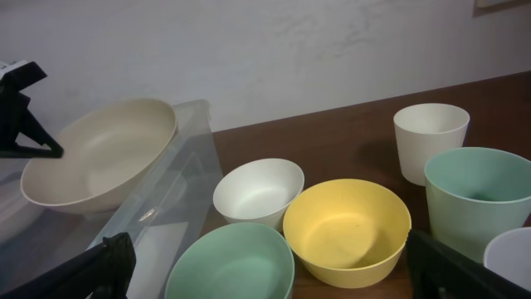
So how far away from us is the yellow bowl @ column 347, row 218 in this picture? No need to be exact. Tell me briefly.
About 32 cm from the camera.
So how far away from us is the container @ column 430, row 124 in this picture? No need to be exact. Tell me briefly.
About 34 cm from the camera.
So how far away from us is the white bowl @ column 255, row 192 in this picture? No need to be exact. Tell me briefly.
About 40 cm from the camera.
